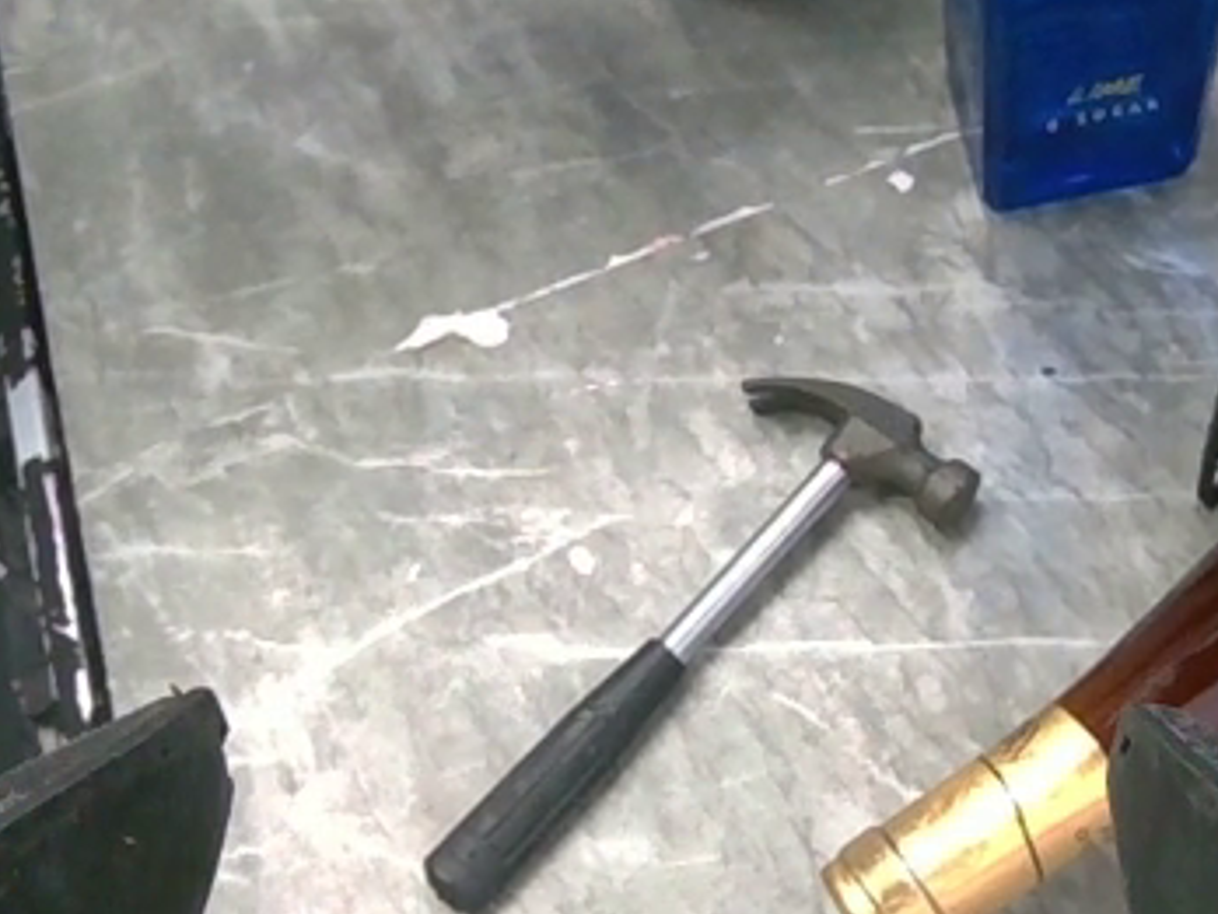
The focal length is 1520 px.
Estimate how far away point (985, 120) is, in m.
0.391
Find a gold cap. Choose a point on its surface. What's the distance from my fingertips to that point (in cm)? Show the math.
Where the fingertips would meet: pixel (658, 741), depth ≈ 14.9 cm
Gold cap: pixel (1013, 810), depth ≈ 30.9 cm
Forward = object depth - fingertip depth = 30.9 - 14.9 = 16.0 cm
Right of the fingertips ≈ 6.6 cm
Down from the fingertips ≈ 3.4 cm
Total distance = √(forward² + right² + down²) = √(16.0² + 6.6² + 3.4²) = 17.6 cm
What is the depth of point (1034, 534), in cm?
38.8
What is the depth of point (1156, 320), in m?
0.406
